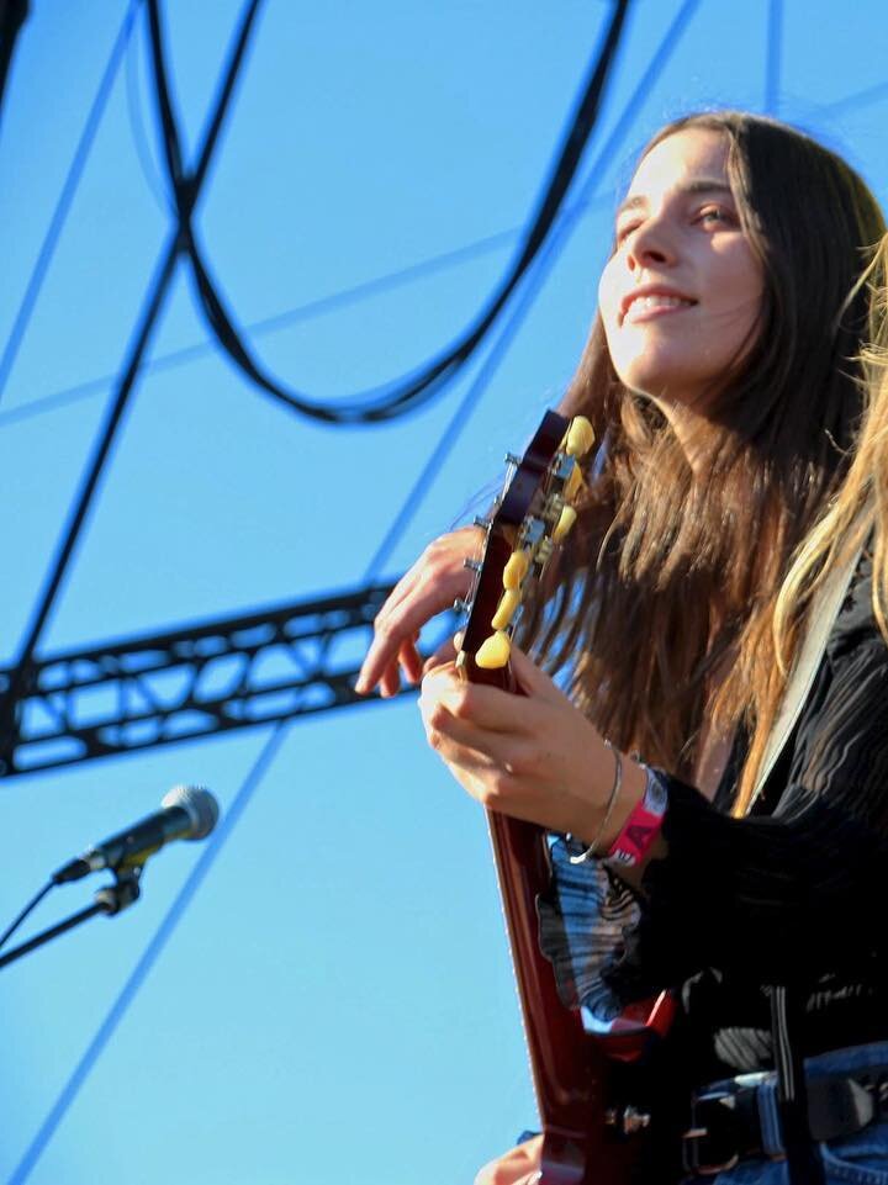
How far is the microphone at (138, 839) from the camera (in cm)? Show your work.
Edges: (51, 877), (218, 803)
True size across the view ≈ 23.2 cm
Apparent size = √((218 − 51)² + (877 − 803)²) = 183 px
Focal length ≈ 5020 px
Distance = focal length × true size ÷ apparent size = 5020 × 23.2 ÷ 183 = 636.4 cm
